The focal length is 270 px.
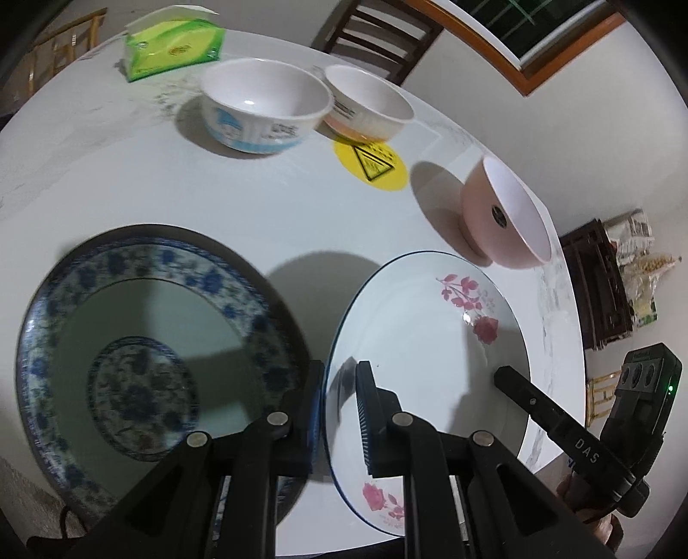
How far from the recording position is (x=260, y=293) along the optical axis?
0.147 meters

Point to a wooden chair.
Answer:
(379,34)

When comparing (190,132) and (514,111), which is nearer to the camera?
(190,132)

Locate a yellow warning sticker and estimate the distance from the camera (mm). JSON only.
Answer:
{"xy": [369, 165], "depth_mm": 267}

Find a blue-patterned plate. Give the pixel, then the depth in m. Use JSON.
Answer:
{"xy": [128, 344], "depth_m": 0.118}

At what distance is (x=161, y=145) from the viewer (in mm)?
168

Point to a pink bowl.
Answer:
(508, 214)

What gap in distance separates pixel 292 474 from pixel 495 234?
0.895 ft

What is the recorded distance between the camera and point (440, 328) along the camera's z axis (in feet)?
0.555

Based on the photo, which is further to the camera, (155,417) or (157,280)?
(157,280)

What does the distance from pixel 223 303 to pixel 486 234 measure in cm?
25.8

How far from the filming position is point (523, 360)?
0.162m

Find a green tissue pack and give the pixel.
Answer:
(171, 43)

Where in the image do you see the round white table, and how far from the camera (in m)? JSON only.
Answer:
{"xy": [280, 214], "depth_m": 0.198}

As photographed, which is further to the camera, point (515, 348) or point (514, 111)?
point (514, 111)

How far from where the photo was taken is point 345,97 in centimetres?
19.8

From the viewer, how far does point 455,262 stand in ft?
0.520

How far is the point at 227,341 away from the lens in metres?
0.145

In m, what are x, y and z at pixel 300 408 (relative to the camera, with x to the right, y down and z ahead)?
(-0.013, 0.038, 0.084)

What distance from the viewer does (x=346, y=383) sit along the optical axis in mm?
122

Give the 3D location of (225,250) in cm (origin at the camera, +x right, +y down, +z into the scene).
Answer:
(-6.7, -2.8, 14.4)

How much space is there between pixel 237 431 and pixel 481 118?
55.30 inches
